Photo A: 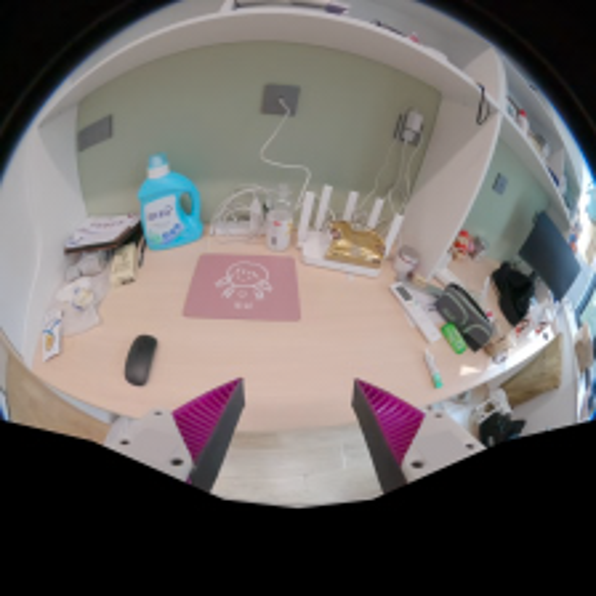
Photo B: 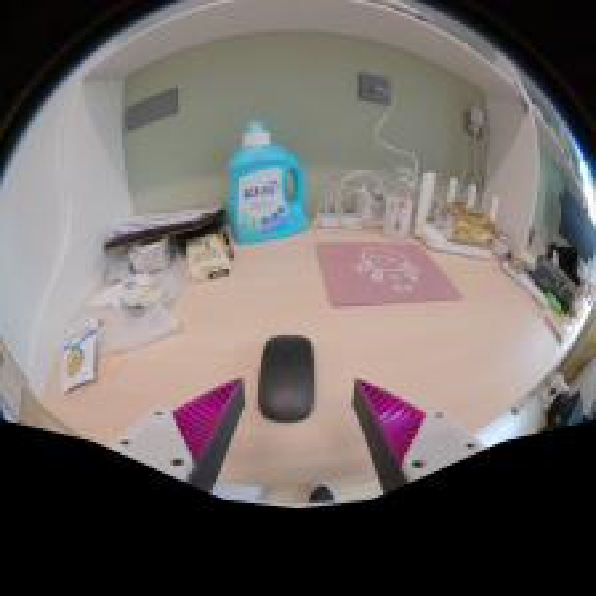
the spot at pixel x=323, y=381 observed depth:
24.7cm
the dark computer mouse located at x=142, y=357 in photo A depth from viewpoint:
35.5cm
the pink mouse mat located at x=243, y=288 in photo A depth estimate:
53.4cm
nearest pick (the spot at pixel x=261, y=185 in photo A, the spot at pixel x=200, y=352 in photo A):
the spot at pixel x=200, y=352 in photo A
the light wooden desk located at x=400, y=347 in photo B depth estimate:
28.1cm
